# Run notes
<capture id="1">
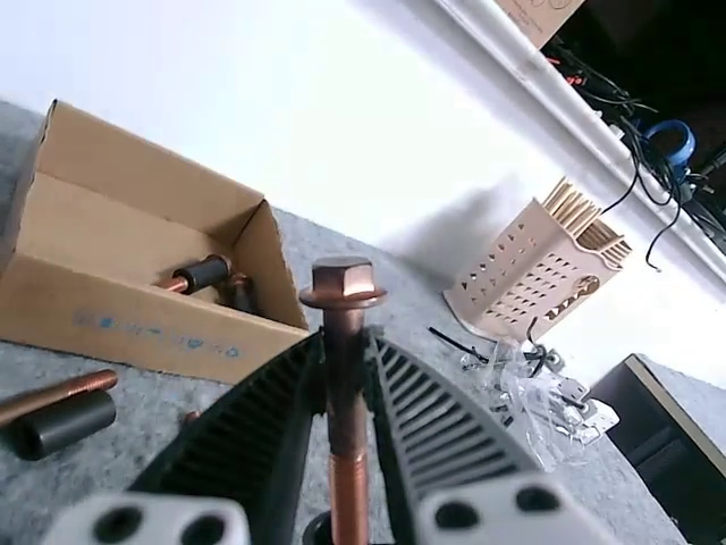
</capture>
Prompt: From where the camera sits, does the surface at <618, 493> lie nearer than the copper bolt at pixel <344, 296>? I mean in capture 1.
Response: No

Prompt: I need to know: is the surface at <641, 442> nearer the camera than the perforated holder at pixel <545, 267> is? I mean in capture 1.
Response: No

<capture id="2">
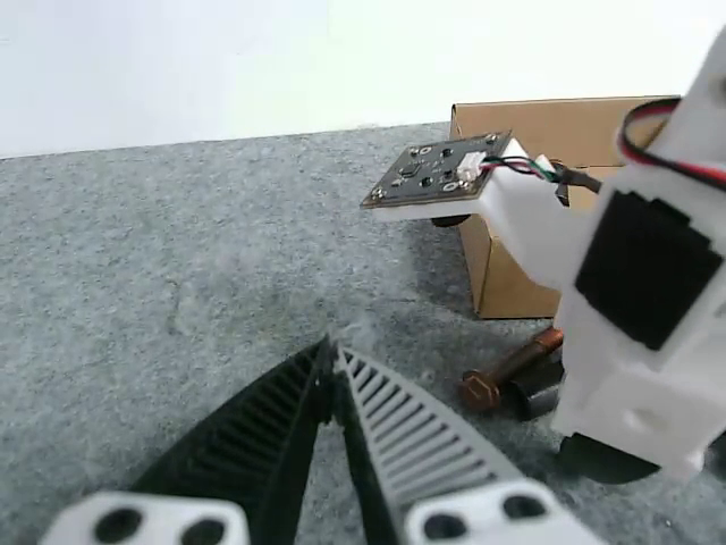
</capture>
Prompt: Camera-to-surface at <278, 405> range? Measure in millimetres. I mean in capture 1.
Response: 104

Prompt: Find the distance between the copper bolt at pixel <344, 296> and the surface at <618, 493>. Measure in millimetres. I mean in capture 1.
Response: 532

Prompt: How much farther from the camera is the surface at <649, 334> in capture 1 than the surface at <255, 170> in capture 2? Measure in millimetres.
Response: 671

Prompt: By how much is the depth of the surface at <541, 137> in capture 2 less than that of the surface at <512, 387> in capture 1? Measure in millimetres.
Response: 133

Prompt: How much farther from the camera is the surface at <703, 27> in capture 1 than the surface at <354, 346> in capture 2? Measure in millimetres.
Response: 505

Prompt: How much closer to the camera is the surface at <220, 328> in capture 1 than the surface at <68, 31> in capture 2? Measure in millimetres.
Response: 114

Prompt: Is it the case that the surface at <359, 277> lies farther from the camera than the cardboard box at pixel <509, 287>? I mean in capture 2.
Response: Yes

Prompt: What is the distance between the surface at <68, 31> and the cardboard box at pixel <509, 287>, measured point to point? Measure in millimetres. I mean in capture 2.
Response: 363

